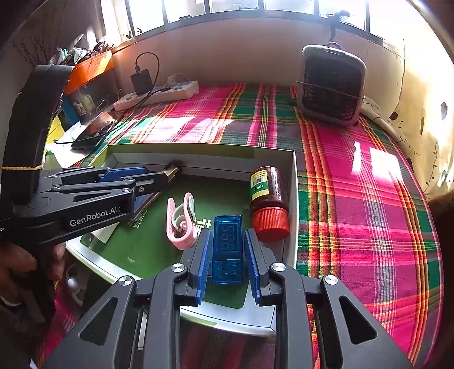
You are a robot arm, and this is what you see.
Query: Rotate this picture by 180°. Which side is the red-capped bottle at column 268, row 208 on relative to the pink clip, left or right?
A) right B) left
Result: B)
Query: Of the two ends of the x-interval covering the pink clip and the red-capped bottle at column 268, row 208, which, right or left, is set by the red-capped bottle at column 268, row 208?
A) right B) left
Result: A)
